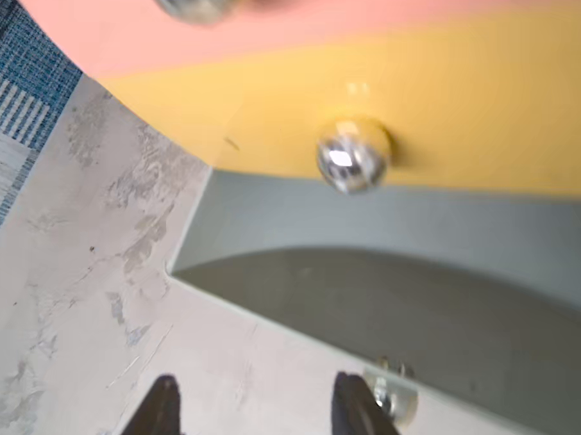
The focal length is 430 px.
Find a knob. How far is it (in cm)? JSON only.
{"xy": [355, 142], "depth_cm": 11.1}
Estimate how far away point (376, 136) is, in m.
0.11
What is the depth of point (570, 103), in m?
0.08
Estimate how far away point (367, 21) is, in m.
0.08
